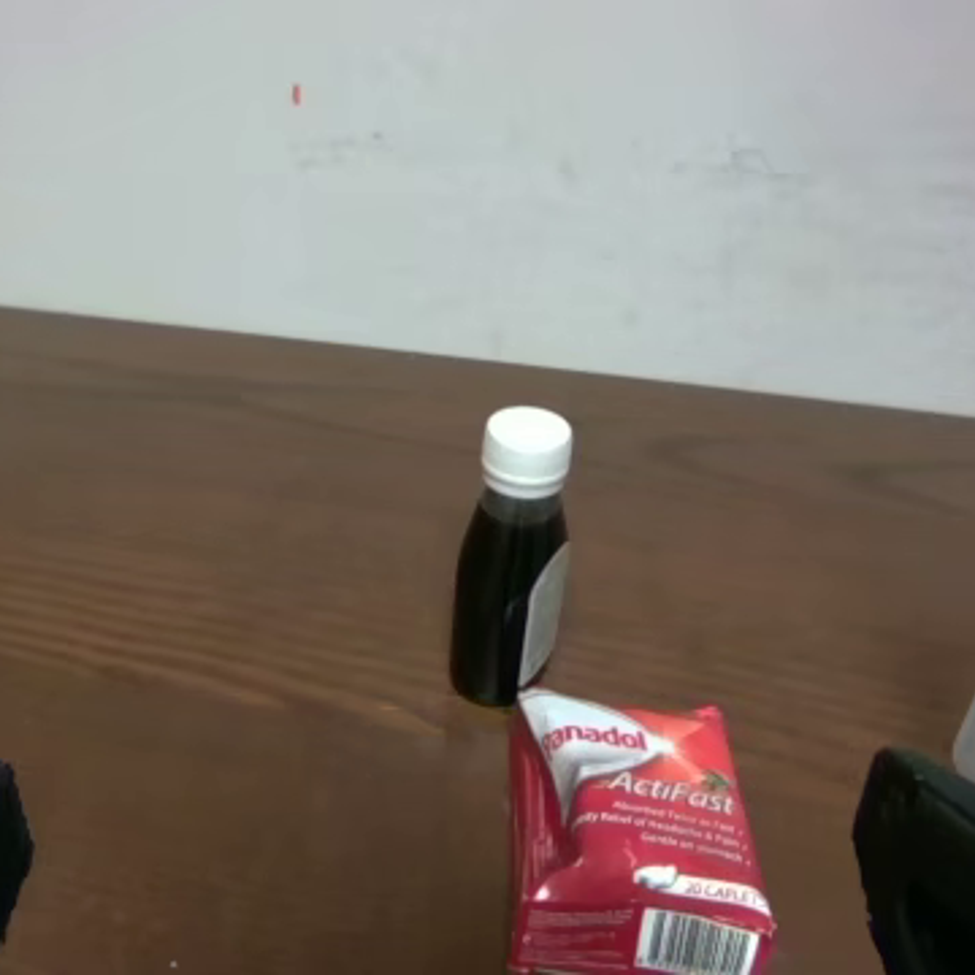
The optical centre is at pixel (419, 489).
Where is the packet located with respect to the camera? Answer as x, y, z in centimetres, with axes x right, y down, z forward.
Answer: [5.9, 10.1, 24.0]
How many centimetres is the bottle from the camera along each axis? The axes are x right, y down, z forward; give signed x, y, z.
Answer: [3.2, 2.4, 30.9]
